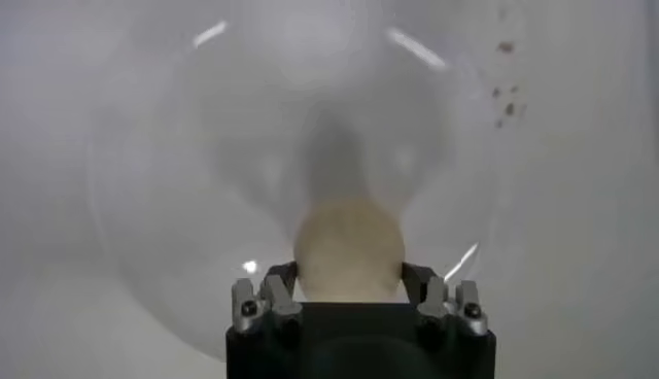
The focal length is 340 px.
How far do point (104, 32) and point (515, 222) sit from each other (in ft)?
1.24

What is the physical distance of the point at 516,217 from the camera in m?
0.30

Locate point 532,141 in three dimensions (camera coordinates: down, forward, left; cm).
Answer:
(-4.5, 30.4, -18.1)

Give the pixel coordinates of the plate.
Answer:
(184, 184)

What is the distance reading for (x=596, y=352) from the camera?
1.052ft

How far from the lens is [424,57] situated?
280mm

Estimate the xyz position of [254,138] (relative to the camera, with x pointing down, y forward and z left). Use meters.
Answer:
(-0.042, 0.272, 0.063)

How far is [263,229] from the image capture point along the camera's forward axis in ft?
0.90

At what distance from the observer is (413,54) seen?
279mm

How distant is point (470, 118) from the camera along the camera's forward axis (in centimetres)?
28.9

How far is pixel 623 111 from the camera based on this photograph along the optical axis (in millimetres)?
315

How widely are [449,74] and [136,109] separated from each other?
25.1cm

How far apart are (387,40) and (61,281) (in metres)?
0.32

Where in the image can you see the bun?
[348, 252]

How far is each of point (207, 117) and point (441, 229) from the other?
0.708 feet

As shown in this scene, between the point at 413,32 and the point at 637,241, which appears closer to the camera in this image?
the point at 413,32

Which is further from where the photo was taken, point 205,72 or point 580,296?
point 580,296

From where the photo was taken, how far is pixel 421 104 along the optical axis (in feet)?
0.93

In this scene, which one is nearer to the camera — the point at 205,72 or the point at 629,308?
the point at 205,72
